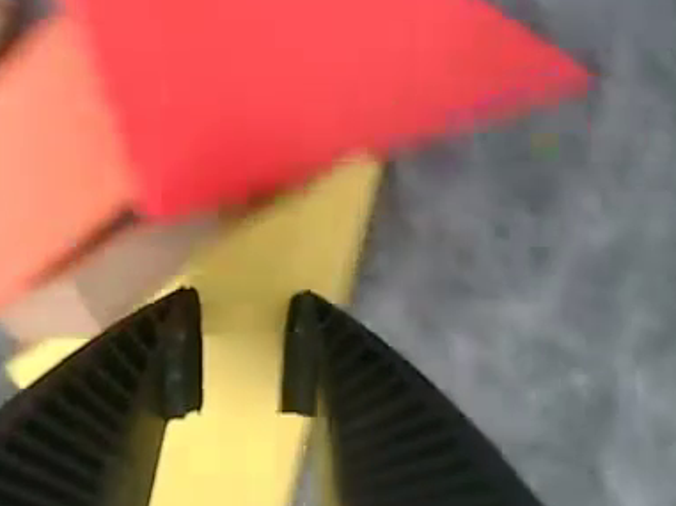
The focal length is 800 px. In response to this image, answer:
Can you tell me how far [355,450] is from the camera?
0.097 metres

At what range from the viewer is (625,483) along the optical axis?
0.166m

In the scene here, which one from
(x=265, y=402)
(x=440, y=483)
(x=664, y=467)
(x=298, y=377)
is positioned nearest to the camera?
(x=440, y=483)

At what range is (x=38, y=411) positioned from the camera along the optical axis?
95mm

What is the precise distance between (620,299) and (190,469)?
8.0 cm

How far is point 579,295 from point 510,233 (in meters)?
0.018

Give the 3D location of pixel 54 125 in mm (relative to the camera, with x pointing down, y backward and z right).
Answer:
(-18, -108, -40)

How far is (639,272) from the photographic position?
146 mm

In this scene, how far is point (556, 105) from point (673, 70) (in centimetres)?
1.9

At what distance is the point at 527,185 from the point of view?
137 millimetres

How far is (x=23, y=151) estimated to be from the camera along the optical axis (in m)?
0.111

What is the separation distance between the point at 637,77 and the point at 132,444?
0.308 feet

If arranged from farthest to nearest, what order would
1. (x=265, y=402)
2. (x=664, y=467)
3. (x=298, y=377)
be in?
(x=664, y=467) → (x=265, y=402) → (x=298, y=377)

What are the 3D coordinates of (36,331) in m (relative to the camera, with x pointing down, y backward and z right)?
(0.013, -0.130, -0.050)

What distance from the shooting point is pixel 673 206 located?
0.142 m

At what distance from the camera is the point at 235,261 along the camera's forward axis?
0.424 ft

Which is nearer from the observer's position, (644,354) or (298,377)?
(298,377)

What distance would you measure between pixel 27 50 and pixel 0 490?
59 millimetres

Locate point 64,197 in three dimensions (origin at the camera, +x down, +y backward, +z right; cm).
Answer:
(-0.8, -11.0, -3.9)

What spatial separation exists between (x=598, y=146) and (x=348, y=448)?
0.069 metres

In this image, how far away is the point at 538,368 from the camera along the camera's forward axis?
0.152 metres

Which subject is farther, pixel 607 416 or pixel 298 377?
pixel 607 416
